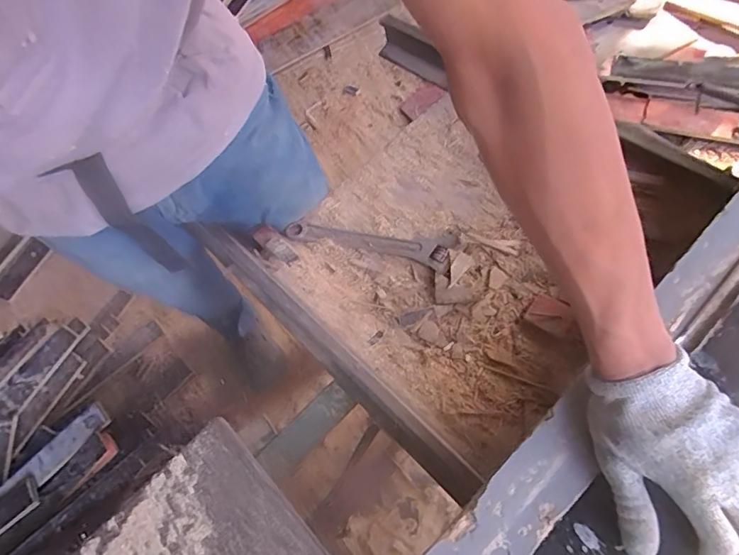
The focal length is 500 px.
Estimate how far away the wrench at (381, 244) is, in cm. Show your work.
Edge pixels: (284, 230), (456, 246)
Real size across the view: about 24.5 cm
Size in the image = sqrt((456 - 284)^2 + (246 - 230)^2) = 173 px
Depth = focal length * real size / size in the image = 500 * 24.5 / 173 = 70.8 cm
